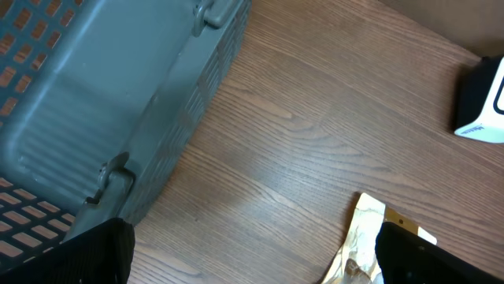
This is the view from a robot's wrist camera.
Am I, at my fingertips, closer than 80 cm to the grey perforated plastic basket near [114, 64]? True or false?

True.

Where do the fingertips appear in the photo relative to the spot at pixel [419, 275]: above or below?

Above.

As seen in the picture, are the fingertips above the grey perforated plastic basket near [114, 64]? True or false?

False.

